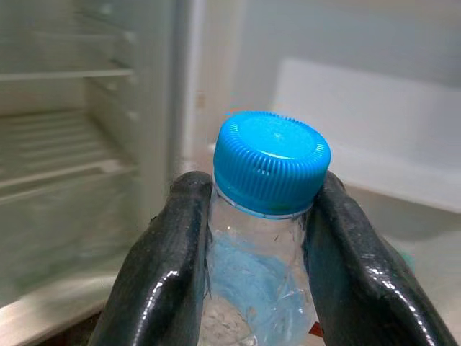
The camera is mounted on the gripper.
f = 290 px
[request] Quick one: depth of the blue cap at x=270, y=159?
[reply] approx. 6.9 centimeters
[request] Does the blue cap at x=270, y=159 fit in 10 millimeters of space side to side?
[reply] no
